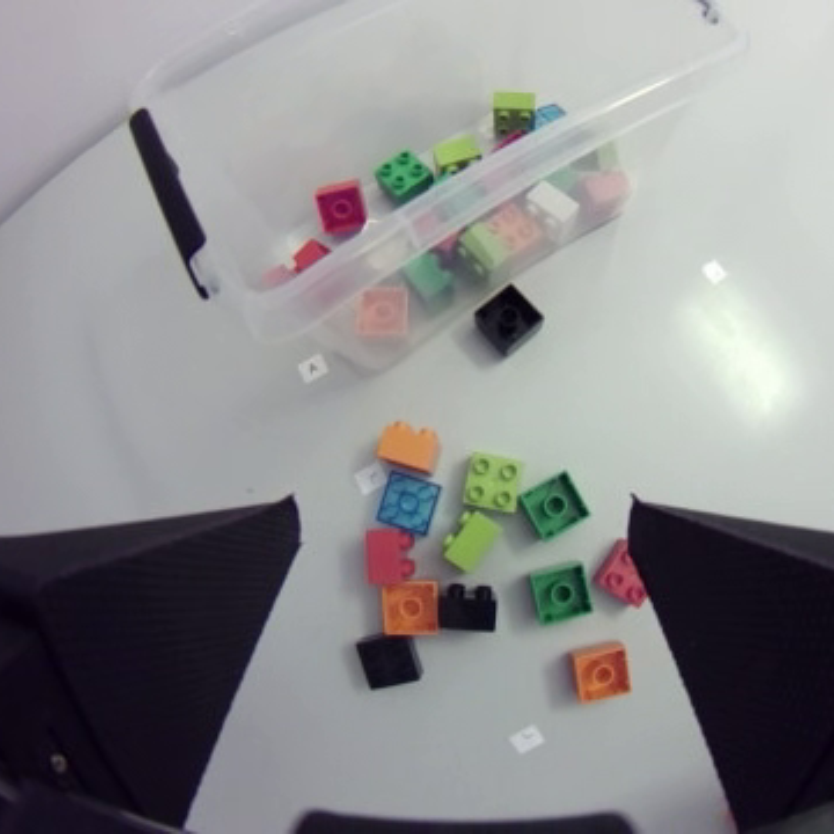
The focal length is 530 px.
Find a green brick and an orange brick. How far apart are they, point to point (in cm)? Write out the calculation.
Green brick: pixel (559, 582), depth: about 28.4 cm
Orange brick: pixel (408, 448), depth: about 29.8 cm
Offset across the image: about 11.7 cm
Depth offset = 29.8 - 28.4 = 1.4 cm
Distance = sqrt(offset across the image^2 + depth offset^2) = sqrt(11.7^2 + 1.4^2) = 11.8 cm
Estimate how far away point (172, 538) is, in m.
0.060
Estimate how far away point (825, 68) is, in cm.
41.5
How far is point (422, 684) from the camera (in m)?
0.288
